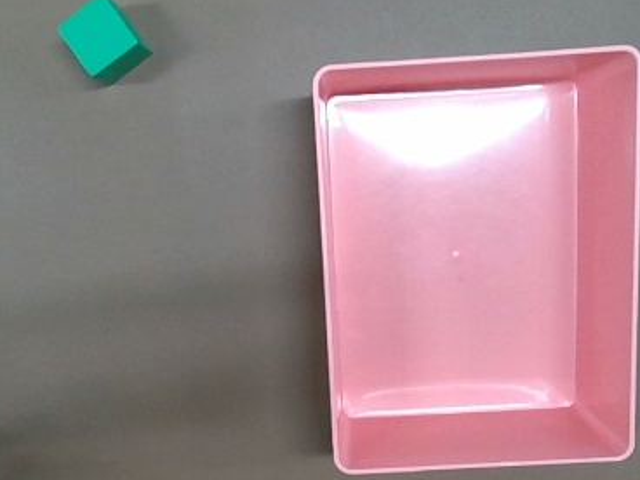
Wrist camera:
Please work out how wide the green cube is. Answer in a sentence. Answer: The green cube is roughly 4.9 centimeters across.
